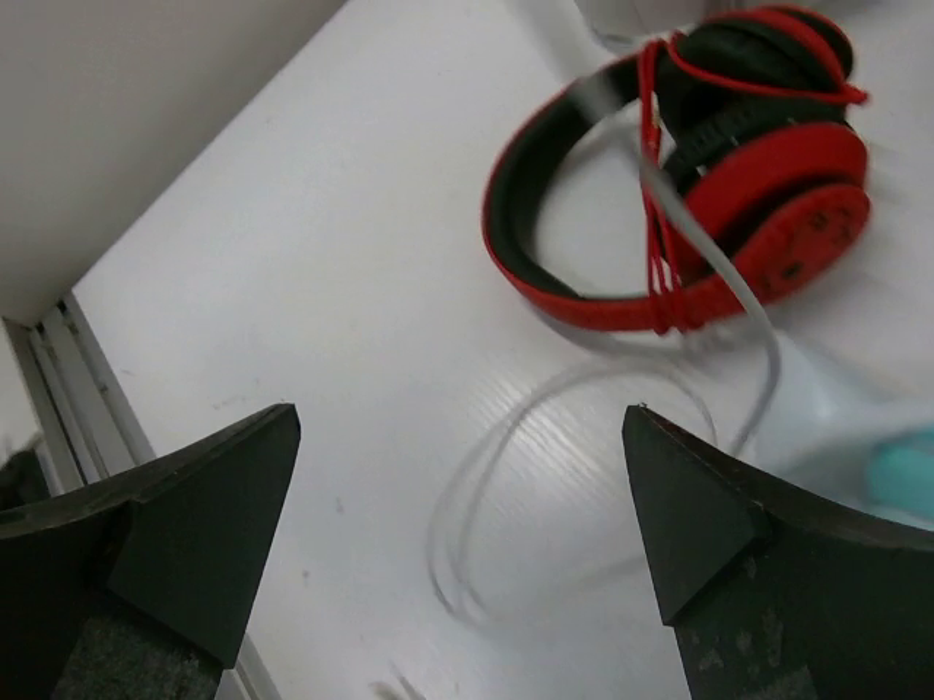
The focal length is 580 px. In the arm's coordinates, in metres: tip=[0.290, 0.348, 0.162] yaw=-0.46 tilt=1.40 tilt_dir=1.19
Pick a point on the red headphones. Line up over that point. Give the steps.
Red headphones: at (753, 94)
Spot straight below the gripper: (591, 526)
Error right in the image ≈ 0.103 m
Error up in the image ≈ 0.154 m
Image right, in the arm's axes = (cos(yaw), sin(yaw)) = (cos(-0.46), sin(-0.46)) = (0.896, -0.444)
Image up, in the arm's axes = (-sin(yaw), cos(yaw)) = (0.444, 0.896)
Move = error right · image right + error up · image up = 0.103 · (0.896, -0.444) + 0.154 · (0.444, 0.896) = (0.161, 0.092) m
New position = tip + move = (0.290, 0.348) + (0.161, 0.092) = (0.451, 0.440) m
Distance to move = √(0.161² + 0.092²) = 0.185 m
Lined up before moving (within 0.02 m)? 0.185 ≥ 0.02, so no
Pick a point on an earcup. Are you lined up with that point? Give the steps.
Earcup: at (793, 161)
Spot straight below the gripper: (591, 526)
Error right in the image ≈ 0.107 m
Error up in the image ≈ 0.109 m
Image right, in the arm's axes = (cos(yaw), sin(yaw)) = (cos(-0.46), sin(-0.46)) = (0.896, -0.444)
Image up, in the arm's axes = (-sin(yaw), cos(yaw)) = (0.444, 0.896)
Move = error right · image right + error up · image up = 0.107 · (0.896, -0.444) + 0.109 · (0.444, 0.896) = (0.144, 0.050) m
New position = tip + move = (0.290, 0.348) + (0.144, 0.050) = (0.434, 0.398) m
Distance to move = √(0.144² + 0.050²) = 0.152 m
Lined up (within 0.02 m)? 0.152 ≥ 0.02, so no
